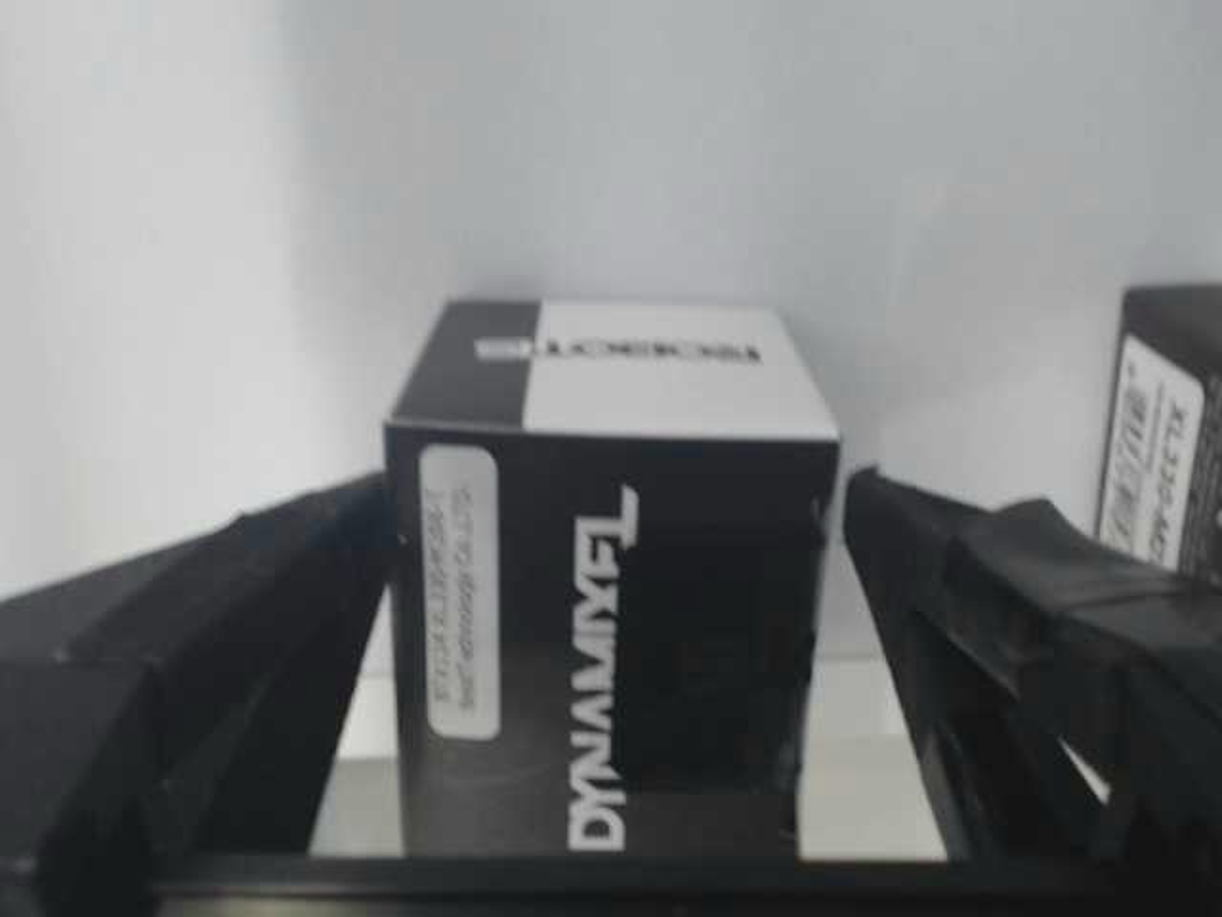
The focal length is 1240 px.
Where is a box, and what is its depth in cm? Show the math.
Pixel: (613, 469)
Edges: (398, 578), (816, 578)
Size in the image = 816 - 398 = 418 px
Real size ≈ 4.6 cm
Distance from the camera = focal length * real size / size in the image = 1240 * 4.6 / 418 = 13.6 cm
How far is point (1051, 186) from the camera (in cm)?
17.6
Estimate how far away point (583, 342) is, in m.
0.162
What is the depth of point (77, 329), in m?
0.184
